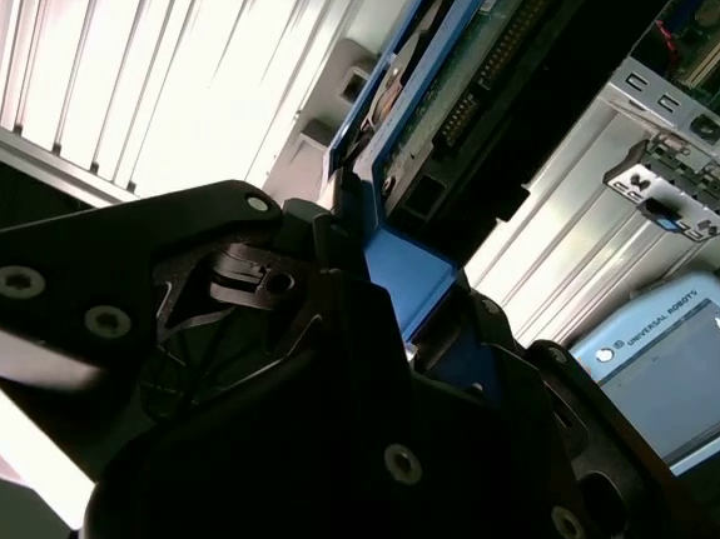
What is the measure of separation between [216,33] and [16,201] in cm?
134.9

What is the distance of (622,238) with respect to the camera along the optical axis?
0.49 metres

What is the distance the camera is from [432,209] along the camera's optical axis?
0.419ft

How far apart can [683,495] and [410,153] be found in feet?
0.33

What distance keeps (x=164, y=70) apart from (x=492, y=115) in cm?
41.0

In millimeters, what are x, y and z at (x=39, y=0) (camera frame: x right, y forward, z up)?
(-280, 416, 235)

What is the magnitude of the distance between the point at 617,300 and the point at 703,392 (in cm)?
14.2

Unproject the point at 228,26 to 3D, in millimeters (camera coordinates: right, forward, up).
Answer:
(-113, 417, 210)

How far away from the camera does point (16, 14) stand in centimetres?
42.2

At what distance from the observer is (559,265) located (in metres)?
0.51

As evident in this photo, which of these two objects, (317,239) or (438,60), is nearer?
(317,239)

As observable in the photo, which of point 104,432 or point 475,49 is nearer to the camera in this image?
point 104,432

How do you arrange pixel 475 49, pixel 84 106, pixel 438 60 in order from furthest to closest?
pixel 84 106 → pixel 438 60 → pixel 475 49

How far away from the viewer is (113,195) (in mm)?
503

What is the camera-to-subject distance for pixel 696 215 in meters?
0.34

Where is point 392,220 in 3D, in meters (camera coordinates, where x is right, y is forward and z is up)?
(0.009, 0.131, 0.013)

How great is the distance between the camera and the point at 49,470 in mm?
66

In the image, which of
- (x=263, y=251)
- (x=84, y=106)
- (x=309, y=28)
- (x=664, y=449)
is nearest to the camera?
(x=263, y=251)

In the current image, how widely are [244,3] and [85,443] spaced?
428 millimetres

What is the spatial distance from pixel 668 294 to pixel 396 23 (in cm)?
36.1

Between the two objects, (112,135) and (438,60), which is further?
(112,135)

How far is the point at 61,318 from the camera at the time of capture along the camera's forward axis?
65mm

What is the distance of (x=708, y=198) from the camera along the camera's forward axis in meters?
0.33
